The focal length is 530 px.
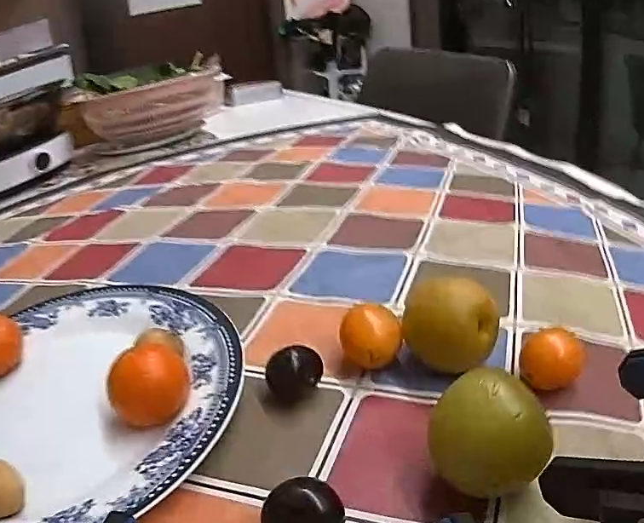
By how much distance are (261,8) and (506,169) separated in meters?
2.180

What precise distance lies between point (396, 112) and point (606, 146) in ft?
2.792

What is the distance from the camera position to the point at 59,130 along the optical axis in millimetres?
768

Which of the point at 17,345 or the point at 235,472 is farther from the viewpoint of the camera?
the point at 17,345

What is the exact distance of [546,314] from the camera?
303mm

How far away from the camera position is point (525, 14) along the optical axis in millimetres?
1570

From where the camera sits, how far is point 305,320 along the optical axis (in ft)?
1.013

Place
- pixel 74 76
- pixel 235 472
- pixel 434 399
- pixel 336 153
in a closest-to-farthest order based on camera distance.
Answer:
pixel 235 472 < pixel 434 399 < pixel 336 153 < pixel 74 76

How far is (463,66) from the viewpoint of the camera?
83.5 centimetres

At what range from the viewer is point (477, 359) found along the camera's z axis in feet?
0.793

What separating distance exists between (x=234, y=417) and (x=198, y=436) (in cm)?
3.1

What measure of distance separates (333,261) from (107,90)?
0.672 meters

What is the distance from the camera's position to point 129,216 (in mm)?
510

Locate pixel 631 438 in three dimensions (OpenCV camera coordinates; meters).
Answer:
(0.148, 0.074, 0.206)

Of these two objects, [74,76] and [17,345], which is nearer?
[17,345]

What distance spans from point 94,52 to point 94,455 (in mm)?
2334

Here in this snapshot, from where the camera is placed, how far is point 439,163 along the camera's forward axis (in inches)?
23.51

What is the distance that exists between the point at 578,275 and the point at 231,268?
0.253 metres

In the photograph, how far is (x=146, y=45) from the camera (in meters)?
2.195

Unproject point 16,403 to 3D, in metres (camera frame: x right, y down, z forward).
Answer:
(-0.173, 0.073, 0.253)

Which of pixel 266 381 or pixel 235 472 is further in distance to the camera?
pixel 266 381

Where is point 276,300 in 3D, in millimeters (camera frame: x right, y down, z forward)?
(-29, 25, 333)

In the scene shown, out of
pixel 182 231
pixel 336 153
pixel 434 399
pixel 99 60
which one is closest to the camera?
pixel 434 399
